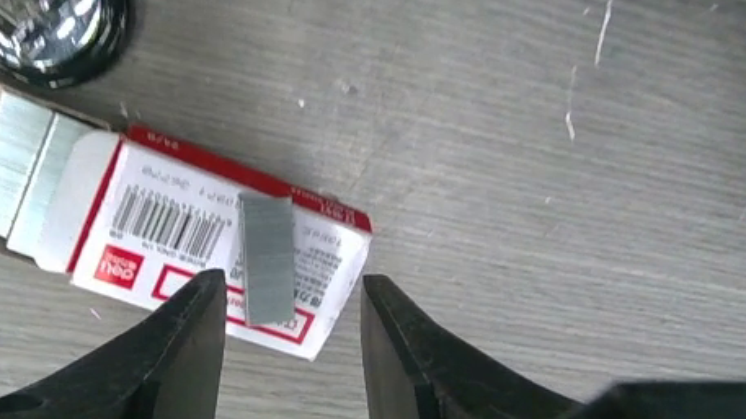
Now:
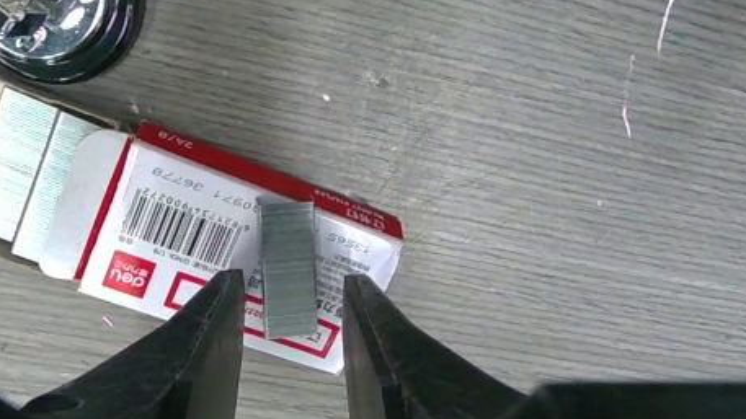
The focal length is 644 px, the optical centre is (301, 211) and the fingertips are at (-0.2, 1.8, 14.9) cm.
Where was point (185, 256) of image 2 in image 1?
[171, 250]
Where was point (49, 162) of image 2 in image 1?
[44, 161]
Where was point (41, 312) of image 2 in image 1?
[31, 305]
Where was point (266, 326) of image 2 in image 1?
[247, 315]
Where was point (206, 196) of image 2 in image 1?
[192, 193]
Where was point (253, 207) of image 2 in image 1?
[235, 204]
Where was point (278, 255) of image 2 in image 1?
[258, 248]
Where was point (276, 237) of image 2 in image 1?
[257, 231]
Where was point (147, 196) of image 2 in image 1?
[137, 193]
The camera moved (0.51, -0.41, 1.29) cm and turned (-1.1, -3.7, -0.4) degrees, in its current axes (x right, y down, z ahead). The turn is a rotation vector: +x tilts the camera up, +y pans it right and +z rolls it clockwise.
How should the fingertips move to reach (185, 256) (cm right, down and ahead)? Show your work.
In image 1: (171, 250)
Lens distortion: small
With the camera's turn undone = (171, 250) rotated by (1.1, 3.7, 0.4) degrees = (214, 236)
Parallax in x = 214 - 185 = 29 px
Pixels from centre = 214 - 301 = -87 px
Depth = (focal length × move right - pixels from centre × move ahead) / parallax = (644 × 0.51 - (-87) × 1.29) / 29 = (328.44 - (-112.23)) / 29 = 440.67 / 29 = 15.2 cm
Right of the camera = (x - centre x) × depth / focal length = (185 - 301) × 15.2 / 644 = -2.7 cm
Down from the camera = (y - centre y) × depth / focal length = (256 - 211) × 15.2 / 644 = 1.1 cm
From the fingertips = (right, down, depth) - fingertips = (-2.7, 1.1, 15.2) - (-0.2, 1.8, 14.9) = (-2.5, -0.7, 0.3) cm
If I closed now, would that point be between the fingertips? maybe
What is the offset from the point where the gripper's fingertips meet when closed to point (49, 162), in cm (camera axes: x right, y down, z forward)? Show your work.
In image 1: (44, 161)
Lens distortion: small
With the camera's turn undone = (44, 161) rotated by (1.1, 3.7, 0.4) degrees = (91, 148)
Parallax in x = 91 - 49 = 42 px
Pixels from centre = 91 - 301 = -210 px
Depth = (focal length × move right - pixels from centre × move ahead) / parallax = (644 × 0.51 - (-210) × 1.29) / 42 = (328.44 - (-270.9)) / 42 = 599.34 / 42 = 14.3 cm
Right of the camera = (x - centre x) × depth / focal length = (49 - 301) × 14.3 / 644 = -5.6 cm
Down from the camera = (y - centre y) × depth / focal length = (162 - 211) × 14.3 / 644 = -1.1 cm
From the fingertips = (right, down, depth) - fingertips = (-5.6, -1.1, 14.3) - (-0.2, 1.8, 14.9) = (-5.4, -2.9, -0.6) cm
If I closed now, would that point be between the fingertips? no
